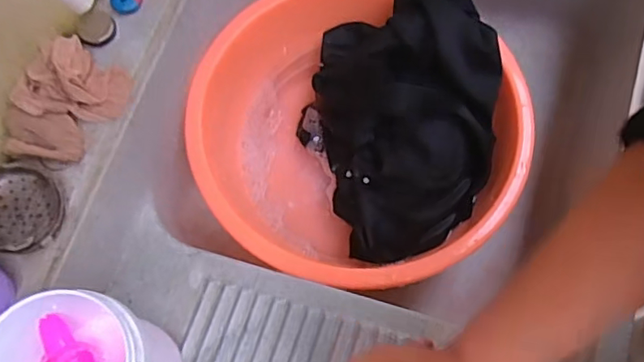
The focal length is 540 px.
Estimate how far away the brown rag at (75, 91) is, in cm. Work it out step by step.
Opposite edges: (84, 45), (6, 155)
True size ≈ 11.9 cm
Apparent size = √((84 − 6)² + (155 − 45)²) = 135 px
Depth = focal length × true size / apparent size = 540 × 11.9 / 135 = 47.6 cm
